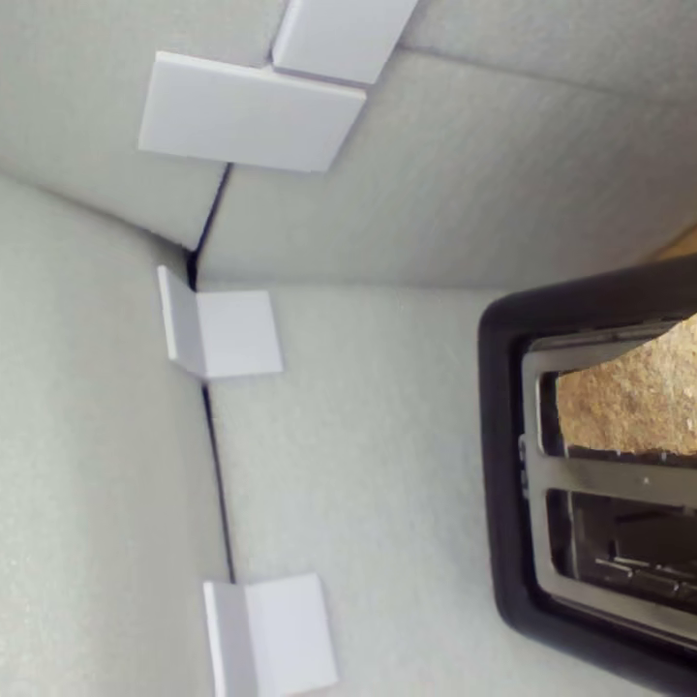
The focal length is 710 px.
Question: How much does the white block at <241, 114> measure along its longest side, in inches?
Answer: 4.9 inches

